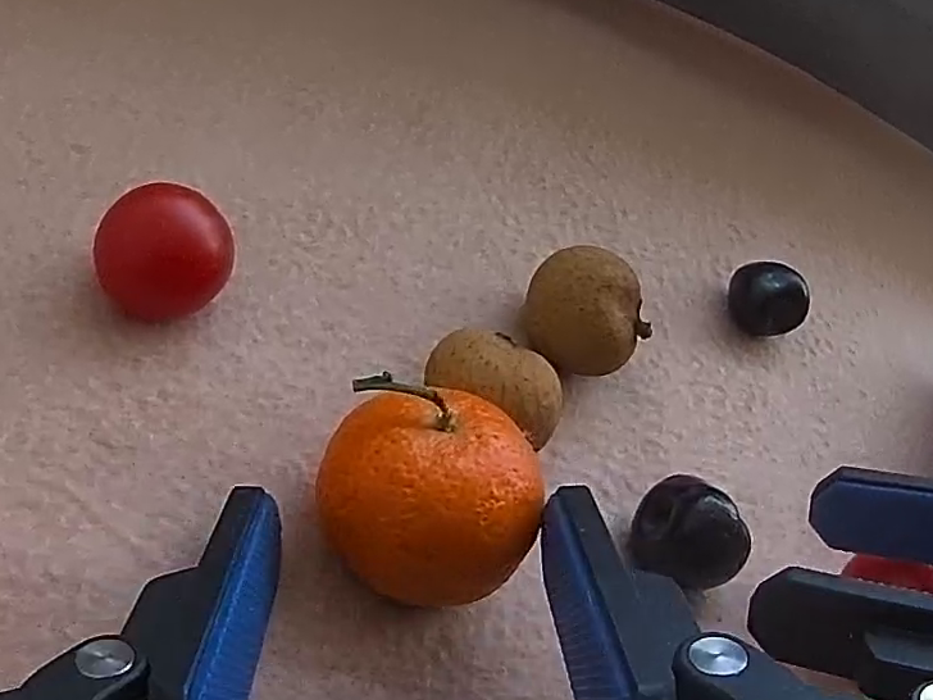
To bring the red tomato @ <162, 251> to the stemmed tangerine, should the robot move it toward the left or the right side of the image?
right
To bring the red tomato @ <162, 251> over to the stemmed tangerine, does the robot need to move it down or up in the image?
down
Given a maximum jaw aperture of 1 centimetre, is the red tomato @ <162, 251> too wide to be grasped between the jaws?
yep
